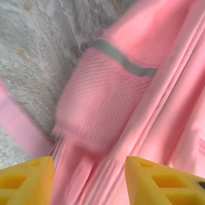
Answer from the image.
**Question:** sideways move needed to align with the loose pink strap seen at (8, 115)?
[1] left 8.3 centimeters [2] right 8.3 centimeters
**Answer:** 1

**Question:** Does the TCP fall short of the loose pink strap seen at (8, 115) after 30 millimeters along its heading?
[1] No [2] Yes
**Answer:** 2

